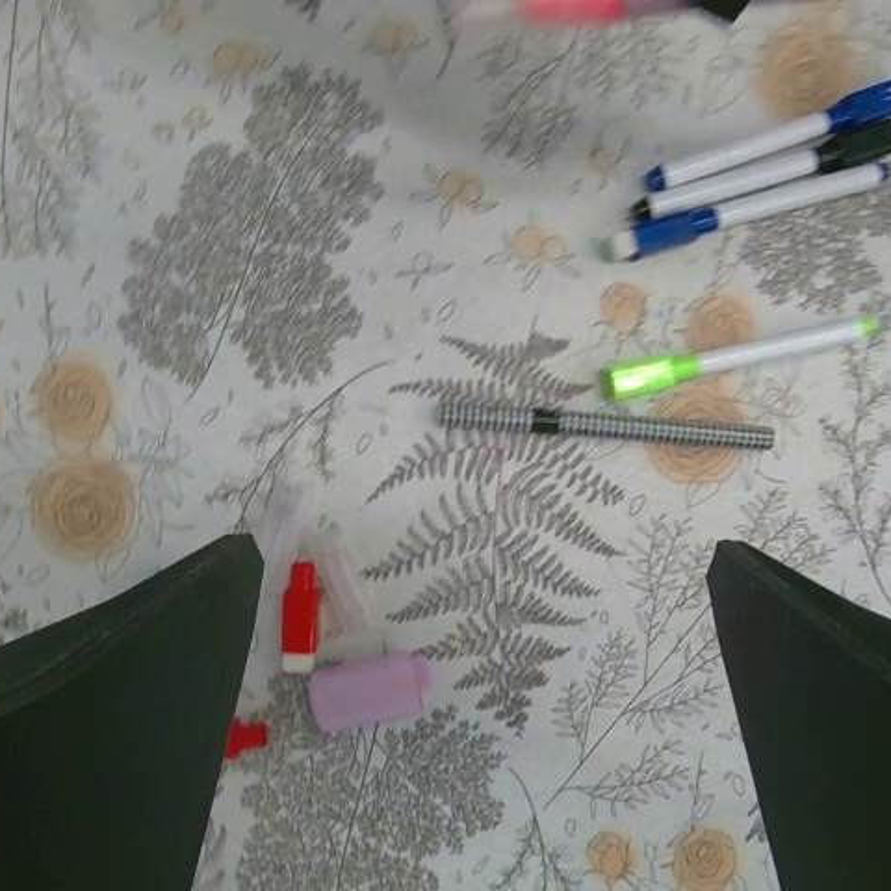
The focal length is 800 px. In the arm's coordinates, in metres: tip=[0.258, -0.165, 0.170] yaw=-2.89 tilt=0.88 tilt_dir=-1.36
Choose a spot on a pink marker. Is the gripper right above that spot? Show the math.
Pink marker: pixel (366, 691)
Where the gripper would land: (470, 505)
Gap right in the image ≈ -0.038 m
Gap up in the image ≈ -0.069 m
Image right, in the arm's axes = (cos(yaw), sin(yaw)) = (cos(-2.89), sin(-2.89)) = (-0.969, -0.249)
Image up, in the arm's axes = (-sin(yaw), cos(yaw)) = (0.249, -0.969)
Move = gap right · image right + gap up · image up = -0.038 · (-0.969, -0.249) + (-0.069) · (0.249, -0.969) = (0.020, 0.076) m
New position = tip + move = (0.258, -0.165) + (0.020, 0.076) = (0.278, -0.089) m
Length of the move = √(0.020² + 0.076²) = 0.079 m
Lined up (within 0.02 m)? 0.079 ≥ 0.02, so no
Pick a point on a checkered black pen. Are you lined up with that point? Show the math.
Checkered black pen: pixel (476, 416)
Where the gripper would land: (470, 505)
Gap right in the image ≈ 0.001 m
Gap up in the image ≈ 0.034 m
Image right, in the arm's axes = (cos(yaw), sin(yaw)) = (cos(-2.89), sin(-2.89)) = (-0.969, -0.249)
Image up, in the arm's axes = (-sin(yaw), cos(yaw)) = (0.249, -0.969)
Move = gap right · image right + gap up · image up = 0.001 · (-0.969, -0.249) + 0.034 · (0.249, -0.969) = (0.007, -0.033) m
New position = tip + move = (0.258, -0.165) + (0.007, -0.033) = (0.265, -0.198) m
Length of the move = √(0.007² + (-0.033)²) = 0.034 m
Lined up (within 0.02 m)? 0.034 ≥ 0.02, so no
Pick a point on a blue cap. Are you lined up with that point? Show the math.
Blue cap: pixel (880, 101)
Where the gripper would land: (470, 505)
Gap right in the image ≈ 0.153 m
Gap up in the image ≈ 0.155 m
Image right, in the arm's axes = (cos(yaw), sin(yaw)) = (cos(-2.89), sin(-2.89)) = (-0.969, -0.249)
Image up, in the arm's axes = (-sin(yaw), cos(yaw)) = (0.249, -0.969)
Move = gap right · image right + gap up · image up = 0.153 · (-0.969, -0.249) + 0.155 · (0.249, -0.969) = (-0.110, -0.188) m
New position = tip + move = (0.258, -0.165) + (-0.110, -0.188) = (0.148, -0.353) m
Length of the move = √((-0.110)² + (-0.188)²) = 0.218 m
Lined up (within 0.02 m)? 0.218 ≥ 0.02, so no
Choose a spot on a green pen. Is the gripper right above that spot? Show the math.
Green pen: pixel (635, 379)
Where the gripper would land: (470, 505)
Gap right in the image ≈ 0.061 m
Gap up in the image ≈ 0.048 m
Image right, in the arm's axes = (cos(yaw), sin(yaw)) = (cos(-2.89), sin(-2.89)) = (-0.969, -0.249)
Image up, in the arm's axes = (-sin(yaw), cos(yaw)) = (0.249, -0.969)
Move = gap right · image right + gap up · image up = 0.061 · (-0.969, -0.249) + 0.048 · (0.249, -0.969) = (-0.047, -0.062) m
New position = tip + move = (0.258, -0.165) + (-0.047, -0.062) = (0.211, -0.227) m
Length of the move = √((-0.047)² + (-0.062)²) = 0.078 m
Lined up (within 0.02 m)? 0.078 ≥ 0.02, so no
